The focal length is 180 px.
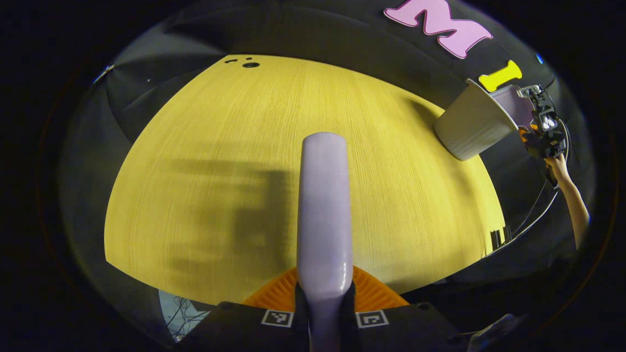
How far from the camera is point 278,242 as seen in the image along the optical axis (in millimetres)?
201

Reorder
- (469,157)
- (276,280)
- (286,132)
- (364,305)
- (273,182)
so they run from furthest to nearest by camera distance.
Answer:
(469,157) > (286,132) > (273,182) > (276,280) > (364,305)

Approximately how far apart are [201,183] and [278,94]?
271 millimetres

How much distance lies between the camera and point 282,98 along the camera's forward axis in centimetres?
35.1

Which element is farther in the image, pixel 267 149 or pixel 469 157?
pixel 469 157

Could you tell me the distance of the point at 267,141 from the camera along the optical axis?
279 millimetres

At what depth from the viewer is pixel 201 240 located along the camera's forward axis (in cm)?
17.7

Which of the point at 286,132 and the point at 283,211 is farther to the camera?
the point at 286,132

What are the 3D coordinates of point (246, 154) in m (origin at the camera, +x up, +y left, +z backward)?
(0.039, 0.102, -0.258)

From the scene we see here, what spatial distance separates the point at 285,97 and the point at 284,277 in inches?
14.79

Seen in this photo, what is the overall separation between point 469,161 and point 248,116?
687 mm

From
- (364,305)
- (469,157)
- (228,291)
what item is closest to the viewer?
(364,305)

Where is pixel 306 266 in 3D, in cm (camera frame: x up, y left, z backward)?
(-6.3, 0.4, -9.6)

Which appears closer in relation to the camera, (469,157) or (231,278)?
(231,278)

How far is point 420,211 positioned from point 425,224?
30 mm

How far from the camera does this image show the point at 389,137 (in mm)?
364

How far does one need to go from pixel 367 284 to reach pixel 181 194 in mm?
252

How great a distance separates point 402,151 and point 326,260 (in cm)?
33.8

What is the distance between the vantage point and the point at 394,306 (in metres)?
0.064

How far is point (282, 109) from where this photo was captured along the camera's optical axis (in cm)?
33.0

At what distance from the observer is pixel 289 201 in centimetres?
23.3

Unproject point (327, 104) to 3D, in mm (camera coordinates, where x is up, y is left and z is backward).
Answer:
(187, -32, -375)

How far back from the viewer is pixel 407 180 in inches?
12.16
